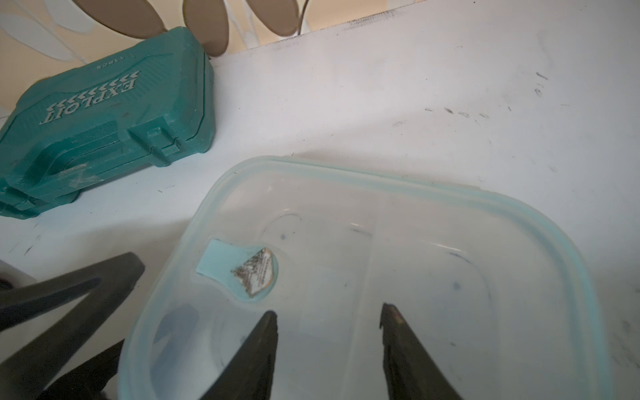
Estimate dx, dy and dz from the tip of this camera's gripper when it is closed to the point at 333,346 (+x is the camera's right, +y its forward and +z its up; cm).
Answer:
(0.5, 5.5, -4.4)

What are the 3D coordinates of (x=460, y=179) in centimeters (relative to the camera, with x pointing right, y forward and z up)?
(11.7, 19.4, 1.4)

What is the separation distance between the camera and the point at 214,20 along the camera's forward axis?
1.141 feet

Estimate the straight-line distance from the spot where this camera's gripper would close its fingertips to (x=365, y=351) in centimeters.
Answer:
7.2

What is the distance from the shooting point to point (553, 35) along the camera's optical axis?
0.27 meters

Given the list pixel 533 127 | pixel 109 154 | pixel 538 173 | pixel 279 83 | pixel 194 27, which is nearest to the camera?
pixel 538 173

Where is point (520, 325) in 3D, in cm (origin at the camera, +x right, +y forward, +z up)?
(12.2, 13.9, -7.5)

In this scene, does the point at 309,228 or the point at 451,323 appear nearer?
the point at 451,323

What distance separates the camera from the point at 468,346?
13.8 centimetres

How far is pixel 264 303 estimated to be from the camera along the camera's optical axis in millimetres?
172

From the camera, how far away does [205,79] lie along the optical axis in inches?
11.89

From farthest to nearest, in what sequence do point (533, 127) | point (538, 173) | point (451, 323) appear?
point (533, 127)
point (538, 173)
point (451, 323)

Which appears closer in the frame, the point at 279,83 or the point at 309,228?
the point at 309,228

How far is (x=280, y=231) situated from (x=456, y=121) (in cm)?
20.1

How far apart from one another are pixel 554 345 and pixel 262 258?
0.20m

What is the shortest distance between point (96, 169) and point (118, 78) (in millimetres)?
124

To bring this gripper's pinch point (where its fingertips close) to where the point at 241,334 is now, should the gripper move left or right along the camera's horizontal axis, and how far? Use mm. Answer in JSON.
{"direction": "left", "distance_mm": 62}

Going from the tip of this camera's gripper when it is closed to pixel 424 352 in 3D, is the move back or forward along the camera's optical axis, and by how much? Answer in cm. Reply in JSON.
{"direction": "back", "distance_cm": 2.3}

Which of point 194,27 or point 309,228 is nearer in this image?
point 309,228

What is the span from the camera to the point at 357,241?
0.18 metres

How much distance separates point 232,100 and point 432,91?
256mm

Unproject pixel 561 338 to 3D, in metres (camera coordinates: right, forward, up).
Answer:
(0.141, 0.133, -0.079)

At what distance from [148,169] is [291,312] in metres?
0.24

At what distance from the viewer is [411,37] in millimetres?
313

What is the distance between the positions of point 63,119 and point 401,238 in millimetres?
376

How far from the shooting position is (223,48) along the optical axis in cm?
37.6

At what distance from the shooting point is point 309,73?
1.022 feet
